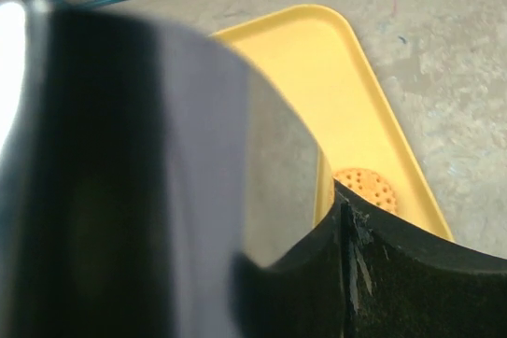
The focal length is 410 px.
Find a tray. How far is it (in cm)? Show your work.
Pixel: (300, 44)
Edge pixels: (268, 15), (439, 209)
Size in the image = √((439 − 268)² + (209 − 15)²) = 259 px
Actual size ≈ 18.1 cm
Depth = focal length × actual size / size in the image = 410 × 18.1 / 259 = 28.7 cm
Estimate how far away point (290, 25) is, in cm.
31.5
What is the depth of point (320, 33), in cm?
30.8
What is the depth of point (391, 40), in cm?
30.1
